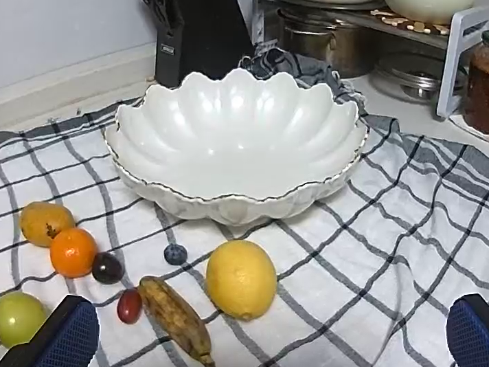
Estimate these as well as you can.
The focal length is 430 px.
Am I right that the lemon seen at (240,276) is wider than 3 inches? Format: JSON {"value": false}
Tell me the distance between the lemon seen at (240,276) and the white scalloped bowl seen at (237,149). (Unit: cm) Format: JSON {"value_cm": 24.7}
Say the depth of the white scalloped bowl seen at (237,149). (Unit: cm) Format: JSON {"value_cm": 52.5}
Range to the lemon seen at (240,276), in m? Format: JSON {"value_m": 0.302}
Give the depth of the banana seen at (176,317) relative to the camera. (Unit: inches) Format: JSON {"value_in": 11.4}
